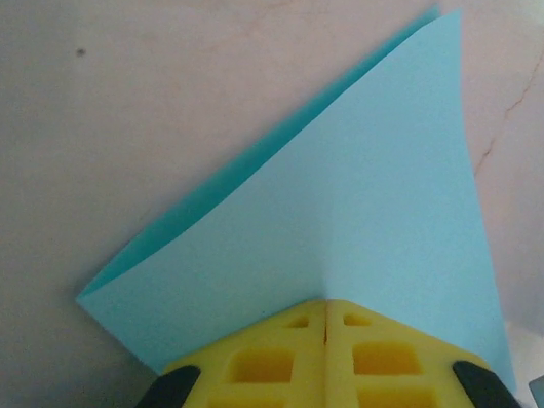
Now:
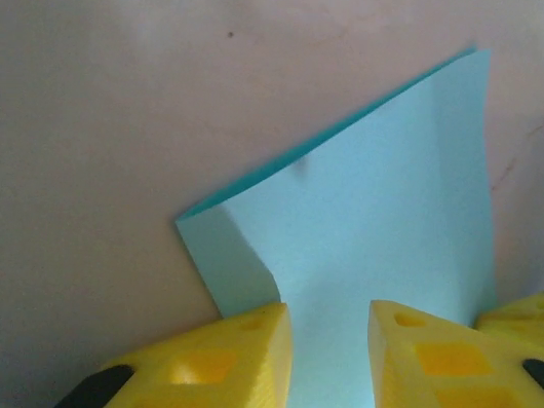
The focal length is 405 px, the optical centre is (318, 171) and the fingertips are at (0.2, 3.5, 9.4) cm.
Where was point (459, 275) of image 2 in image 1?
[450, 283]
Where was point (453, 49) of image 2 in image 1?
[409, 17]
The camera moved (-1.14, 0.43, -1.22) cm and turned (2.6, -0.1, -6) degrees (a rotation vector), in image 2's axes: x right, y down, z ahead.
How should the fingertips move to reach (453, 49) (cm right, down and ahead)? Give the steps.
Same point in image 1: (409, 17)
Lens distortion: small
Corrected for the turn = (409, 17) rotated by (-2.6, 0.1, 6) degrees = (423, 48)
Parallax in x = 423 - 453 = -30 px
Pixels from centre = 423 - 318 = 105 px
Depth = (focal length × move right - pixels from centre × move ahead) / parallax = (405 × (-1.14) - 105 × (-1.22)) / (-30) = (-461.7 - (-128.1)) / (-30) = -333.6 / (-30) = 11.1 cm
Right of the camera = (x - centre x) × depth / focal length = (453 - 318) × 11.1 / 405 = 3.7 cm
Down from the camera = (y - centre y) × depth / focal length = (49 - 171) × 11.1 / 405 = -3.3 cm
Offset = (right, down, depth) - fingertips = (3.7, -3.3, 11.1) - (0.2, 3.5, 9.4) = (3.5, -6.8, 1.7) cm
Between the fingers? no
